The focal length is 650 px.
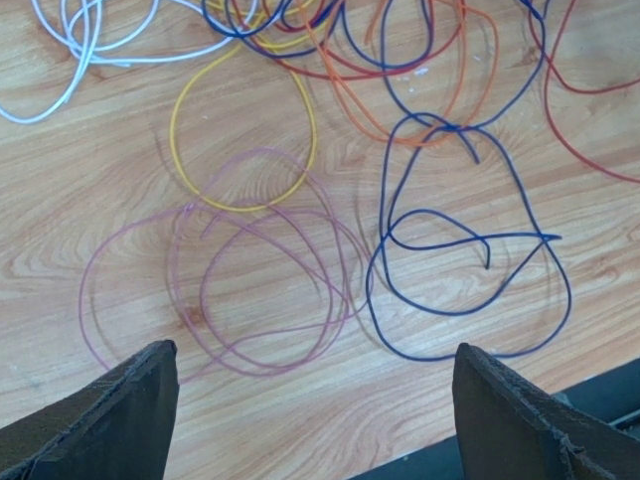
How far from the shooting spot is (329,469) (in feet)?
1.174

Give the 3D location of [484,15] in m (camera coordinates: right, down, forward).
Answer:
(0.101, -0.138, 0.405)

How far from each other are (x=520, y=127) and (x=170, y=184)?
0.708ft

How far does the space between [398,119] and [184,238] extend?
0.472 ft

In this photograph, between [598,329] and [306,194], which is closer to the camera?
[306,194]

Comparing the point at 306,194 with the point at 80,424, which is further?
the point at 306,194

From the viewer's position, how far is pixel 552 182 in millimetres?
406

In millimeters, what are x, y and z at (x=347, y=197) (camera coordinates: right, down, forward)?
(16, -24, 378)

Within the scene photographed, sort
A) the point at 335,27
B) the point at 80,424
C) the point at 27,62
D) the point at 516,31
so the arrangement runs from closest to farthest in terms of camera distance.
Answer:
the point at 80,424, the point at 27,62, the point at 335,27, the point at 516,31

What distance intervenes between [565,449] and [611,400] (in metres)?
0.369

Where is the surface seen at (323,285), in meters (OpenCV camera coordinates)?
(0.002, 0.027, 0.369)

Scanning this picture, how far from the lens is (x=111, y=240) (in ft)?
1.141

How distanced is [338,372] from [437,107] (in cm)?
16.9

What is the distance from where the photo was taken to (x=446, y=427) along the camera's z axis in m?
0.375

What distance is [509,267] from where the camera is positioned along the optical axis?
39.4cm

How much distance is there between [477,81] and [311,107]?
10.6cm

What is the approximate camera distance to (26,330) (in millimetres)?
334

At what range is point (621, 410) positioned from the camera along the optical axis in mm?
412

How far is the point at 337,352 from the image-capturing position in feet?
1.202

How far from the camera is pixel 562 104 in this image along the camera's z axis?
1.356 feet

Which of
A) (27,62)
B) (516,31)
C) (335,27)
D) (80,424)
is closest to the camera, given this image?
(80,424)

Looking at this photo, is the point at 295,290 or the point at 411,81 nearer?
the point at 295,290
